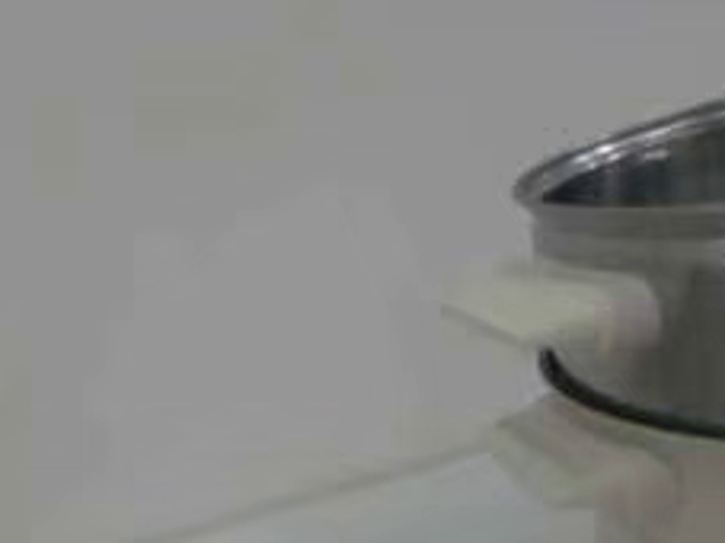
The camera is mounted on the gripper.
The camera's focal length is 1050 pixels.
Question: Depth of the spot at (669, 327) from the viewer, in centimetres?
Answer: 34.9 cm

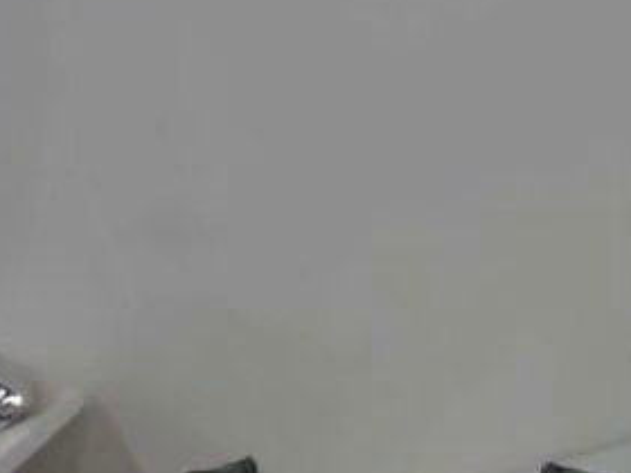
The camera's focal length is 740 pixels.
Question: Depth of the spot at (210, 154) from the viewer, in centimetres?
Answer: 69.3 cm

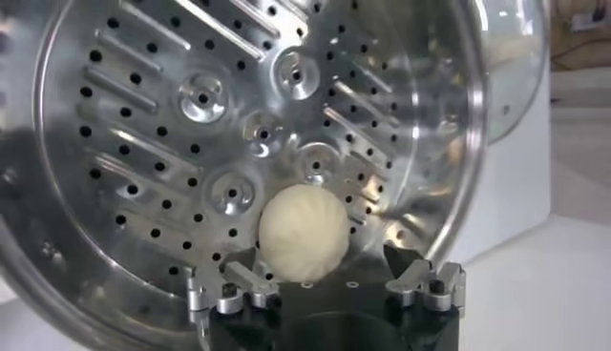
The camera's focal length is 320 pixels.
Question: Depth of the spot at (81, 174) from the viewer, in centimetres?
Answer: 20.2 cm

